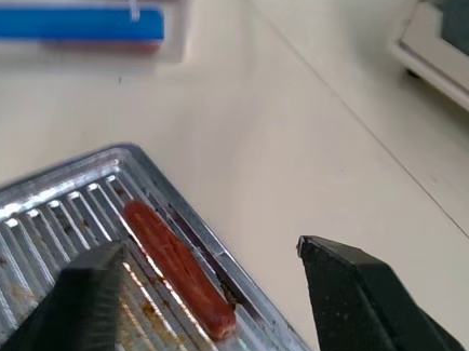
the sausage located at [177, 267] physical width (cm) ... 2
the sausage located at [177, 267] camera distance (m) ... 0.22
